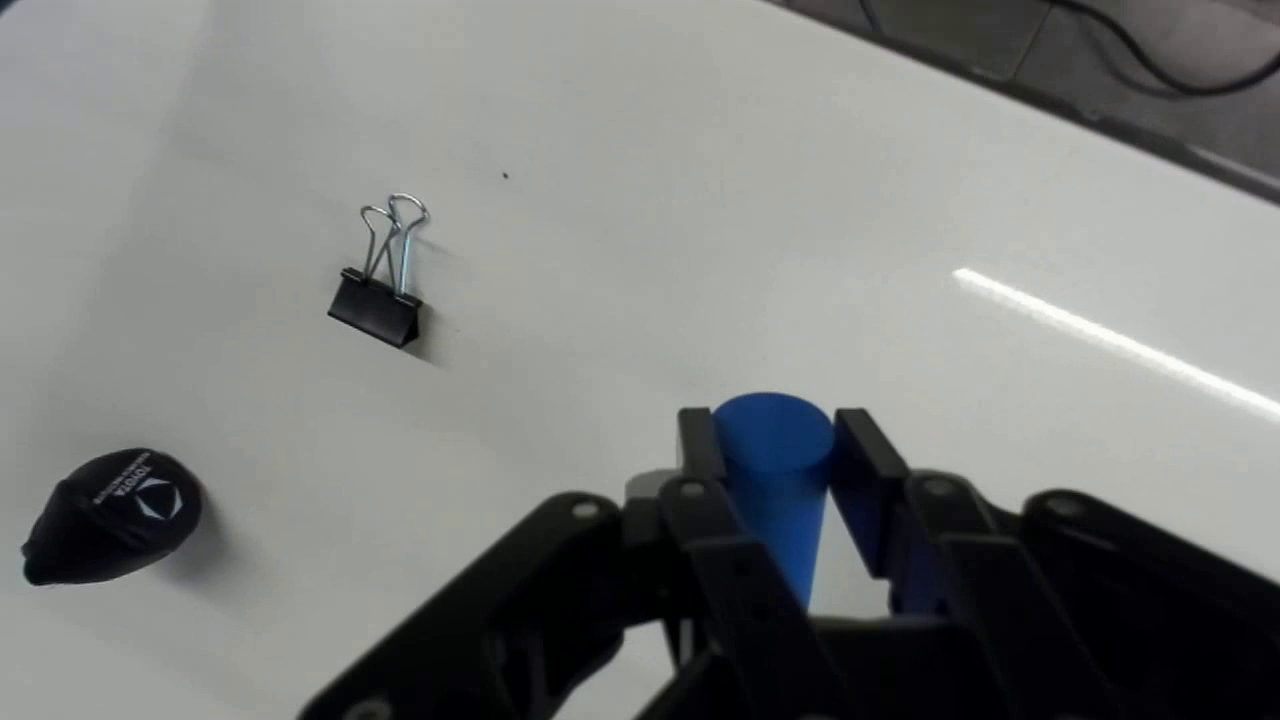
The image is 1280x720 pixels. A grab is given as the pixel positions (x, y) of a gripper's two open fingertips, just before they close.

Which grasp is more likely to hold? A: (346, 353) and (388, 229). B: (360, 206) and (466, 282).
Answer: A

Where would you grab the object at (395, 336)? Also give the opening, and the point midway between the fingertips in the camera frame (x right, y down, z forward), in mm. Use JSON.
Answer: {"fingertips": [[372, 346], [398, 260]], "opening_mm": 41, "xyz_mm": [-106, -25, 300]}

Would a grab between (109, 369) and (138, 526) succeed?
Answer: No

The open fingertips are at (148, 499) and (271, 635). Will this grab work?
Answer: No

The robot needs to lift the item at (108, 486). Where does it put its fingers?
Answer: [[68, 446], [170, 578]]

